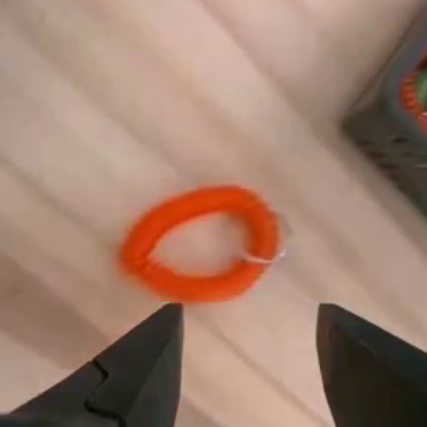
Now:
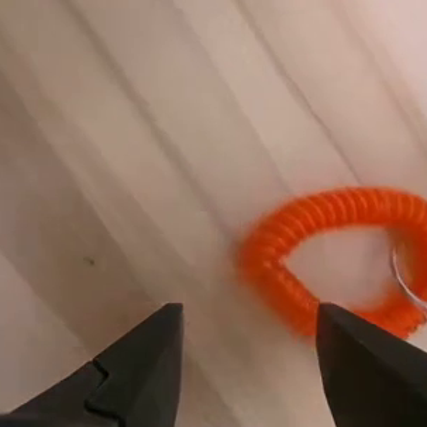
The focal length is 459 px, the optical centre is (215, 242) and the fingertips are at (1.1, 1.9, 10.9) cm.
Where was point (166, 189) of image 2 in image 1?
[53, 226]
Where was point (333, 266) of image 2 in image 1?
[188, 249]
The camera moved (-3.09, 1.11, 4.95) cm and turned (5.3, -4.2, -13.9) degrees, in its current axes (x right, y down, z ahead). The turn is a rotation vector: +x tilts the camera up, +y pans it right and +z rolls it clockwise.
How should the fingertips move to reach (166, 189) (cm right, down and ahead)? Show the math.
Match in image 1: (53, 226)
Lens distortion: small
Corrected for the turn = (53, 226) rotated by (-5.3, 4.2, 13.9) degrees = (93, 234)
Disparity in x = 93 - 166 = -73 px
Pixels from centre = 93 - 215 = -122 px
Depth = (focal length * move right - pixels from centre * move ahead) / disparity = (459 * (-3.09) - (-122) * 4.95) / (-73) = (-1418.31 - (-603.9)) / (-73) = -814.41 / (-73) = 11.2 cm
Right of the camera = (x - centre x) * depth / focal length = (166 - 215) * 11.2 / 459 = -1.2 cm
Down from the camera = (y - centre y) * depth / focal length = (189 - 242) * 11.2 / 459 = -1.3 cm
From the fingertips = (right, down, depth) - fingertips = (-1.2, -1.3, 11.2) - (1.1, 1.9, 10.9) = (-2.3, -3.2, 0.3) cm
Between the fingers? no
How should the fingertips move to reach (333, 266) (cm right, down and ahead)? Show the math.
Match in image 1: (188, 249)
Lens distortion: small
Corrected for the turn = (188, 249) rotated by (-5.3, 4.2, 13.9) degrees = (215, 289)
Disparity in x = 215 - 333 = -118 px
Pixels from centre = 215 - 215 = 0 px
Depth = (focal length * move right - pixels from centre * move ahead) / disparity = (459 * (-3.09) - 0 * 4.95) / (-118) = (-1418.31 - 0) / (-118) = -1418.31 / (-118) = 12.0 cm
Right of the camera = (x - centre x) * depth / focal length = (333 - 215) * 12.0 / 459 = 3.1 cm
Down from the camera = (y - centre y) * depth / focal length = (266 - 242) * 12.0 / 459 = 0.6 cm
From the fingertips = (right, down, depth) - fingertips = (3.1, 0.6, 12.0) - (1.1, 1.9, 10.9) = (2.0, -1.3, 1.1) cm
Between the fingers? maybe
